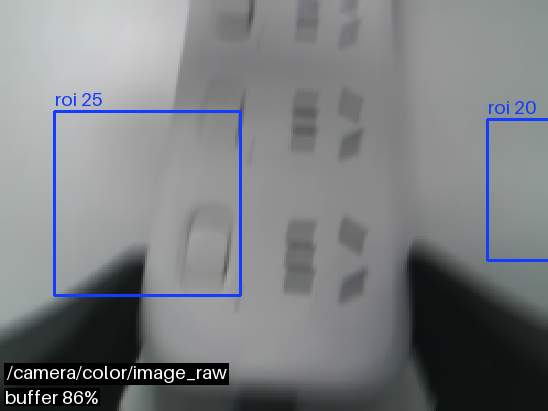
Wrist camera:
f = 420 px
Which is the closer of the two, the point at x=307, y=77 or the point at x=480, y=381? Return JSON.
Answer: {"estimate": "point at x=480, y=381"}
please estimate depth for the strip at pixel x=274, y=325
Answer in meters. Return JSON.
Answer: {"estimate_m": 0.099}
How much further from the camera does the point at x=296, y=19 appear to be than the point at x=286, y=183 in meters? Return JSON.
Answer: {"estimate_m": 0.022}
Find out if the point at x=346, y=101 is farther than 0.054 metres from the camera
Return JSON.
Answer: {"estimate": true}
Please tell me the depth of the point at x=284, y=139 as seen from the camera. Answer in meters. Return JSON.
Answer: {"estimate_m": 0.118}
